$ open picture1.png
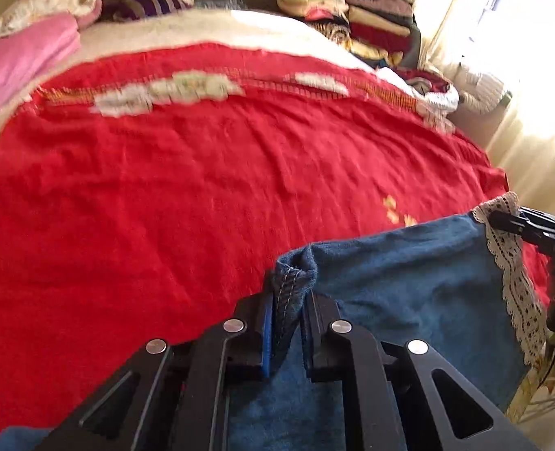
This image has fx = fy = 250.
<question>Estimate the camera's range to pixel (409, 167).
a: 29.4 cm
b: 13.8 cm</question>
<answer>a</answer>
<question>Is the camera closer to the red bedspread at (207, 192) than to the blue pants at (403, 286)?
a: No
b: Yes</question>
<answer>a</answer>
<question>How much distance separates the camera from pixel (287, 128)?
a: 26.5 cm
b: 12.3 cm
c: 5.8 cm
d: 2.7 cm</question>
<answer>a</answer>
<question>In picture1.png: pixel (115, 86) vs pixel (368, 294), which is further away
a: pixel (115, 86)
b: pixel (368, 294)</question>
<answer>a</answer>
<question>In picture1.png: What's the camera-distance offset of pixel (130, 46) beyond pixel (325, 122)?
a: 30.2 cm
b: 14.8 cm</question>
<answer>b</answer>
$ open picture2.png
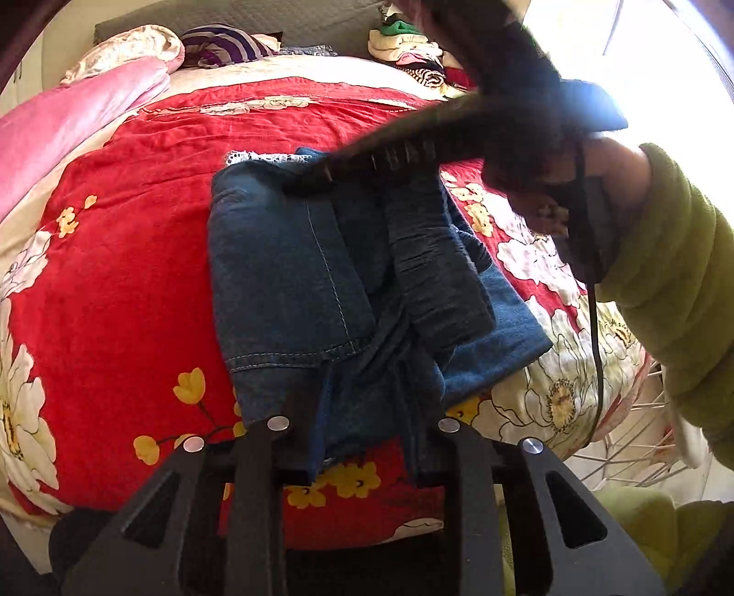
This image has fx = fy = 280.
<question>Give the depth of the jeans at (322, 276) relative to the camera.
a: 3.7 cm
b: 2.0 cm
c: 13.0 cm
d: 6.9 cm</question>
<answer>c</answer>
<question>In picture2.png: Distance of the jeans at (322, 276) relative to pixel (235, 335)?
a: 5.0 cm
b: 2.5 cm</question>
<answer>a</answer>
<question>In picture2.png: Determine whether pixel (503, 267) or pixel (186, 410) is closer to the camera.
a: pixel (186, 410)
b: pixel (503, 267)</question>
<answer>a</answer>
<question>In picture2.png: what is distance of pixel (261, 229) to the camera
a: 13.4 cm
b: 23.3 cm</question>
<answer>a</answer>
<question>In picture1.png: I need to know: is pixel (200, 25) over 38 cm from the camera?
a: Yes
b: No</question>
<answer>a</answer>
